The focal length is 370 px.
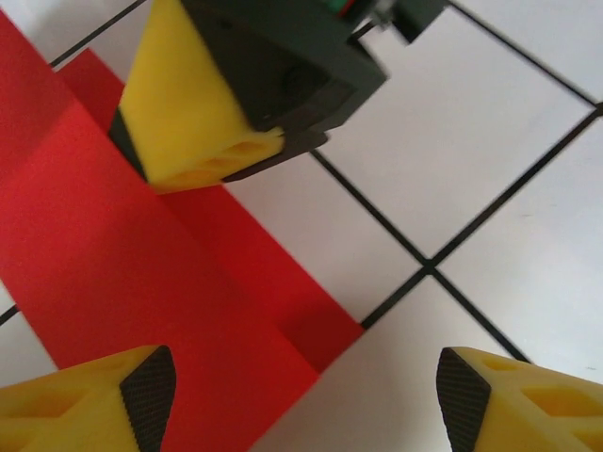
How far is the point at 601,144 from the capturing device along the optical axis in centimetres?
15.0

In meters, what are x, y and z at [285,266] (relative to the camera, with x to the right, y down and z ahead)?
(-0.006, 0.016, 0.150)

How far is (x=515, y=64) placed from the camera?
164mm

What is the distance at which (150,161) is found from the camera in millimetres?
101

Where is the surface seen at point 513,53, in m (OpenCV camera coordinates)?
(0.096, -0.079, 0.166)

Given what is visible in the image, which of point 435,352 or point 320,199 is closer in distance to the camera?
point 435,352

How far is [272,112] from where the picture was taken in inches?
2.90

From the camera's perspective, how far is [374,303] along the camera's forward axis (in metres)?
0.142

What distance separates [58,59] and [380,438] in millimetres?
232

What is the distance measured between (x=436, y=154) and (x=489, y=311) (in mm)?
66

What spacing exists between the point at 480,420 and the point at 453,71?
14.7cm

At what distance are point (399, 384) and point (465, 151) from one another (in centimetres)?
9.7

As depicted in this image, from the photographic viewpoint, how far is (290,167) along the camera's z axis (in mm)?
162

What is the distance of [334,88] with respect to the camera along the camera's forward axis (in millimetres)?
70

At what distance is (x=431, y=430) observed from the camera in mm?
128

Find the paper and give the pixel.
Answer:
[114,273]

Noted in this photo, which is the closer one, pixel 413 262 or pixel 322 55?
pixel 322 55

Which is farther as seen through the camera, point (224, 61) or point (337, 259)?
point (337, 259)
